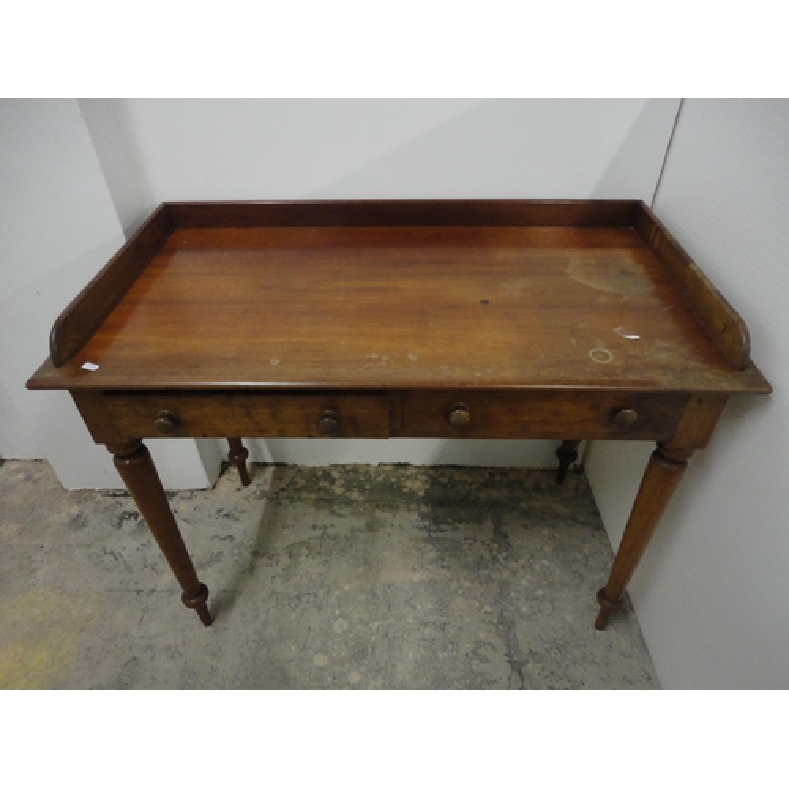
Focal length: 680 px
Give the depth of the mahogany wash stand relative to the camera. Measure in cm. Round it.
103 cm

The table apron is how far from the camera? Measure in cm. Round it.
100 cm

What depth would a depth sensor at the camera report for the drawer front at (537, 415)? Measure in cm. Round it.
99 cm

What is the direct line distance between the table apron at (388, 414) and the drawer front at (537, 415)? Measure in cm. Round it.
22 cm

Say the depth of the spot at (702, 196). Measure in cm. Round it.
114 cm

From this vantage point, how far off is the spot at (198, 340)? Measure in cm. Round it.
104 cm

